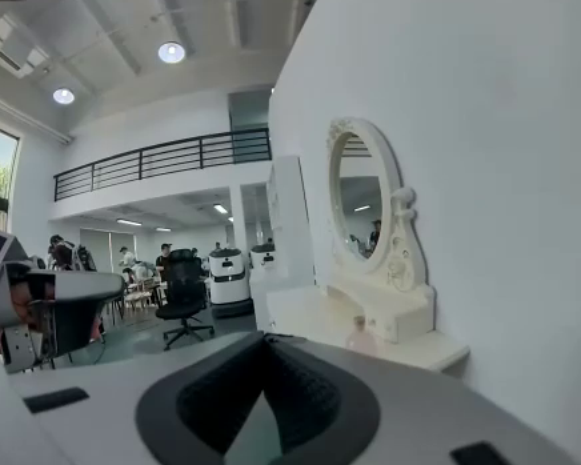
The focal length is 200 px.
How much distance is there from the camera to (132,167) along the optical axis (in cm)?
361.2

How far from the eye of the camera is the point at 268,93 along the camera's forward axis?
449.3 cm

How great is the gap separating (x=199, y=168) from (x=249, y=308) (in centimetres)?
296.6

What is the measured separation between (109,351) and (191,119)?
185.04 inches

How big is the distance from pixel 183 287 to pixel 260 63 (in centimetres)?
534.7

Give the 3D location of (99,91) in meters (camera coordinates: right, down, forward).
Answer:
(-5.026, -3.933, 3.283)

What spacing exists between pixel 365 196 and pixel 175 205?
15.138 feet

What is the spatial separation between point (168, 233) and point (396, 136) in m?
6.065

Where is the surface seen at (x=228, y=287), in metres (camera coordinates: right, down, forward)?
(-0.926, 0.834, 2.872)

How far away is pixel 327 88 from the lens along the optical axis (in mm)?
1028

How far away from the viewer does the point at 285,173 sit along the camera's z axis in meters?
1.888

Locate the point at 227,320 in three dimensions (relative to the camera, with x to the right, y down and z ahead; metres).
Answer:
(-0.893, 1.283, 2.660)

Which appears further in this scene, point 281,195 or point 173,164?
point 173,164

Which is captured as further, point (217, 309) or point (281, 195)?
point (217, 309)

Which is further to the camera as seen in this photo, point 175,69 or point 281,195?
point 175,69

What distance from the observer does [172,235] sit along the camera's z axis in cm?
524.0

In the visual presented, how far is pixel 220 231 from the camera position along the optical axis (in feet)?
17.888

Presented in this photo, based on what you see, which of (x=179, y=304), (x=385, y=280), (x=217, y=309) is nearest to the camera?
(x=385, y=280)

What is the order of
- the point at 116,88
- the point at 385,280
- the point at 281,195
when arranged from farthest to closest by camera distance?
the point at 116,88 → the point at 281,195 → the point at 385,280

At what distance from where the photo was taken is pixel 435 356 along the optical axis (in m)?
0.407

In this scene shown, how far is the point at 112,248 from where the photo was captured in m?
4.646

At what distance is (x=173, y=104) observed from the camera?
3829 millimetres

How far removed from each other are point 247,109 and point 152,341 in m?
5.152
